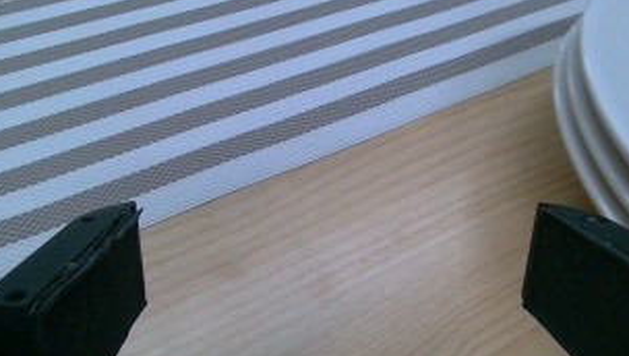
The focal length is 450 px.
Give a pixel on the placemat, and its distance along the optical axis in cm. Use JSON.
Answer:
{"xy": [166, 75], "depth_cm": 20.9}

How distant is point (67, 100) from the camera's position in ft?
0.64

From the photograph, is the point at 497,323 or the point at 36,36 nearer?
the point at 497,323

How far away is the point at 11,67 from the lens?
0.20 metres

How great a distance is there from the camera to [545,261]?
0.09 meters

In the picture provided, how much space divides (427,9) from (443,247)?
0.495ft

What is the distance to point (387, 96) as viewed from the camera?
216 mm

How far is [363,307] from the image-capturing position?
0.508 feet

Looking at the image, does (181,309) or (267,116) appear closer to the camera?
(181,309)

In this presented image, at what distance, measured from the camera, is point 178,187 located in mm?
174

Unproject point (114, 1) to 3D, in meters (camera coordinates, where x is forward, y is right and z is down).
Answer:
(0.238, -0.106, -0.094)

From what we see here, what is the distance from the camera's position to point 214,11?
0.24 m

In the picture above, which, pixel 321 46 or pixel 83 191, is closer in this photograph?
pixel 83 191

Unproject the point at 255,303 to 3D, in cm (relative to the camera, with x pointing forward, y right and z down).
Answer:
(15.1, -2.0, 4.3)

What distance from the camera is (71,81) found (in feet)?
0.66

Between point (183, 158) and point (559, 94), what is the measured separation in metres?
0.15
